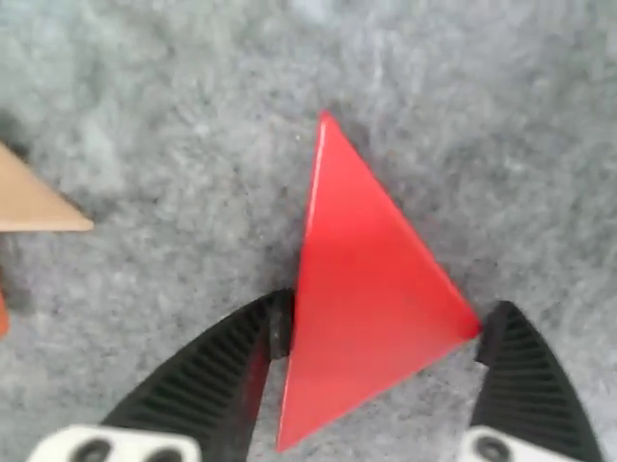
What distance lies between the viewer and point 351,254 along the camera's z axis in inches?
4.18

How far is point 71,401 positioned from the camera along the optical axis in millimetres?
126

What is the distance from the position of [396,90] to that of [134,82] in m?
0.056

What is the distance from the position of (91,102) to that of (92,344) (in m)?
0.064

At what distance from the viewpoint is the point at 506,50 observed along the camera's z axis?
0.092 meters

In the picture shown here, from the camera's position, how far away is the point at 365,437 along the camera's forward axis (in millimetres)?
136

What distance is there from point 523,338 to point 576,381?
0.048m

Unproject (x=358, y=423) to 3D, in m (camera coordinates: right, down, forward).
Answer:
(0.017, 0.060, 0.134)

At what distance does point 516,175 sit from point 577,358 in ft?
0.201

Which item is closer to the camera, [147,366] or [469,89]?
[469,89]

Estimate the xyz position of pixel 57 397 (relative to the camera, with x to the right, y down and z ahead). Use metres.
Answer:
(-0.070, 0.049, 0.125)

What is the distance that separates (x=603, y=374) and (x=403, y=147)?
94 mm

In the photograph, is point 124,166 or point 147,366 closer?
point 124,166

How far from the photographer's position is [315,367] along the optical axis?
12.0 cm

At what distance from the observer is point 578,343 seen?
0.123 meters

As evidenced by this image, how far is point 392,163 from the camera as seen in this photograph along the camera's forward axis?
0.102 metres

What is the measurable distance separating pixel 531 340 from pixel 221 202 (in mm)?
77

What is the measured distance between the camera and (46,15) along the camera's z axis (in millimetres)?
88

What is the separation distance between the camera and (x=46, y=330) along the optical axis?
0.382 feet

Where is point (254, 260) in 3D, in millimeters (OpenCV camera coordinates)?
(-12, 9, 110)

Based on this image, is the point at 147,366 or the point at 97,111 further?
the point at 147,366
